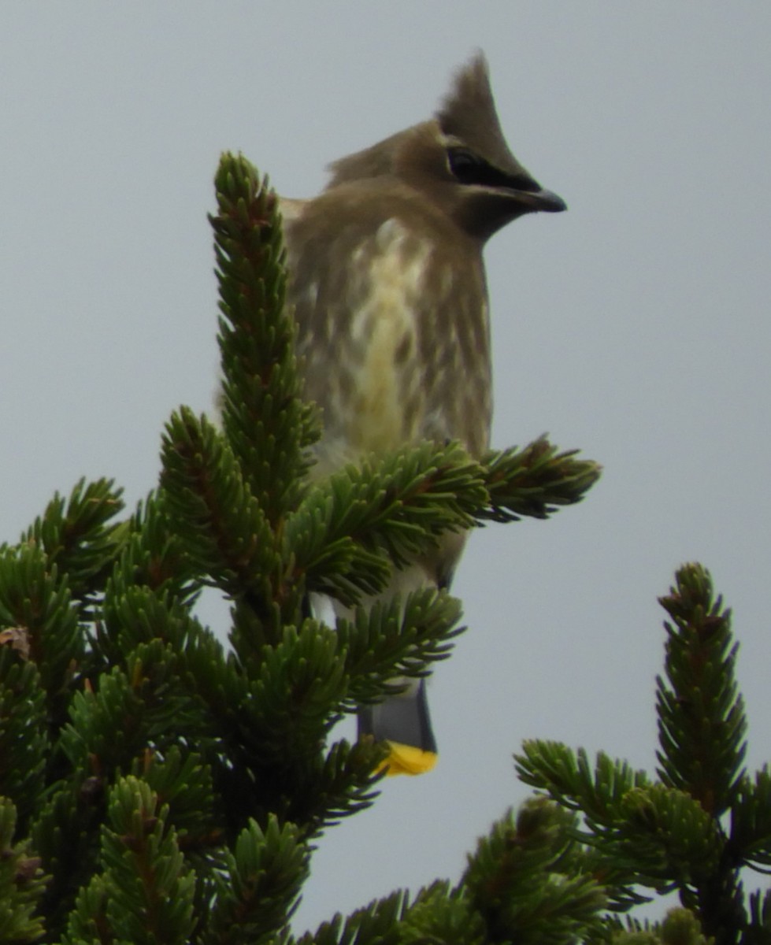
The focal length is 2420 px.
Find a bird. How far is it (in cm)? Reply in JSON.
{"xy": [405, 318], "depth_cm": 51.7}
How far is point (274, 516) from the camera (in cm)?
33.4
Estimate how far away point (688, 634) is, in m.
0.334
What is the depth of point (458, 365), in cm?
52.8
